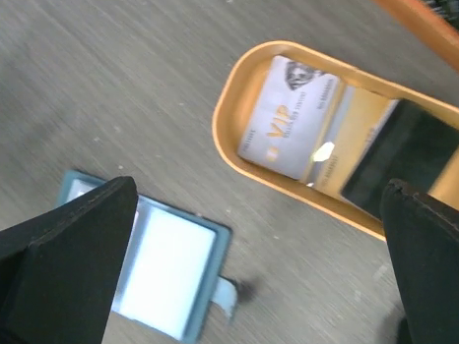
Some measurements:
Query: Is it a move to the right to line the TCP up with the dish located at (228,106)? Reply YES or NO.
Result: NO
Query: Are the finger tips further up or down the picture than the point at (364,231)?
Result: up
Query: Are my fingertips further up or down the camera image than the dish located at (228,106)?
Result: down
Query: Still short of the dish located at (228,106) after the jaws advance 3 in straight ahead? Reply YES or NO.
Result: YES
